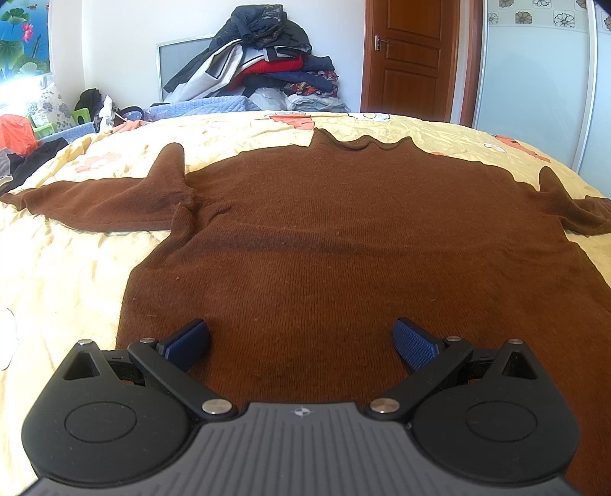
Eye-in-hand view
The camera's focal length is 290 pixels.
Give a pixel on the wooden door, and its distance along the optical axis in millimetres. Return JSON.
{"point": [412, 57], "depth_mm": 1932}
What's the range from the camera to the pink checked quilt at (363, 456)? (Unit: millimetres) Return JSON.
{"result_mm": null}
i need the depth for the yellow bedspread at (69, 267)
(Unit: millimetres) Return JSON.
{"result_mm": 177}
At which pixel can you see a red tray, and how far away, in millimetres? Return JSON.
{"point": null, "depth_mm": null}
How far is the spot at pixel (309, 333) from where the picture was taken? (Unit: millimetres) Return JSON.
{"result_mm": 141}
